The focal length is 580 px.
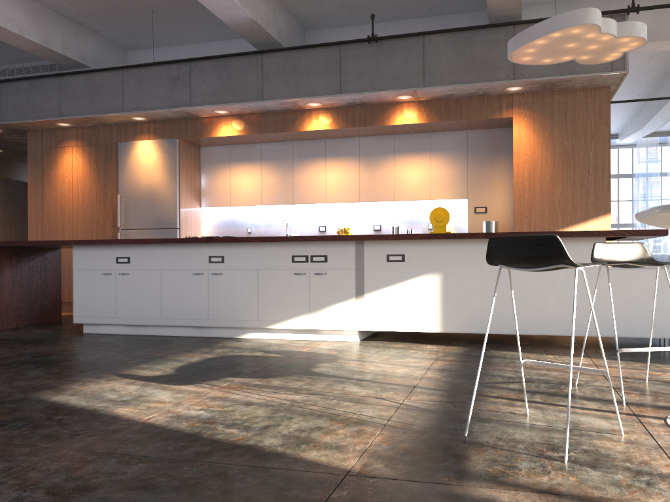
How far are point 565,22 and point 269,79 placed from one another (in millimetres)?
3681

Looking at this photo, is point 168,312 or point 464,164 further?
point 464,164

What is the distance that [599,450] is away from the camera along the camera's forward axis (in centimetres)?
221

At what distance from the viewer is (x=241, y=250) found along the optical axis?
18.0ft

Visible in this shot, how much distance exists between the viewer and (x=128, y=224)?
26.8 feet

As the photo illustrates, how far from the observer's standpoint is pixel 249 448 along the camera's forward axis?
2.26 meters

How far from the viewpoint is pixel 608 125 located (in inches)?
260

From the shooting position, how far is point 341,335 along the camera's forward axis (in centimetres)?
529

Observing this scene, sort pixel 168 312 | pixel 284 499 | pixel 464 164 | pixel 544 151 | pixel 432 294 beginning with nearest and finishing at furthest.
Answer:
pixel 284 499
pixel 432 294
pixel 168 312
pixel 544 151
pixel 464 164

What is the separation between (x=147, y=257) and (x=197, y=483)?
13.8 ft

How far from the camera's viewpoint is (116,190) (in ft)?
27.2

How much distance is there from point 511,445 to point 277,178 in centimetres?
651

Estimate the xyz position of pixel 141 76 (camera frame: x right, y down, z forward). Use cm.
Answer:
(-288, -246, 761)

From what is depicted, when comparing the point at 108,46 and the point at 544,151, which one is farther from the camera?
the point at 108,46

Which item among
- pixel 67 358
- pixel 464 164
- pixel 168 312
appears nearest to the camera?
pixel 67 358

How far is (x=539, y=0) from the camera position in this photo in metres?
7.23

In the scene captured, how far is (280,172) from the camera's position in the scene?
8.23 metres

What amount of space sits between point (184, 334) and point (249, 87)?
3.28 metres

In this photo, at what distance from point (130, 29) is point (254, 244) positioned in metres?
4.58

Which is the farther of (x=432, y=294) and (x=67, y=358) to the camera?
(x=432, y=294)

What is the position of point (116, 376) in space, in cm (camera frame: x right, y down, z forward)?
(-156, 72, 371)

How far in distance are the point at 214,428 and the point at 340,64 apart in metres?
5.38

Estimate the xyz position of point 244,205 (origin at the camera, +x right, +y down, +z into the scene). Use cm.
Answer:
(-167, -84, 837)
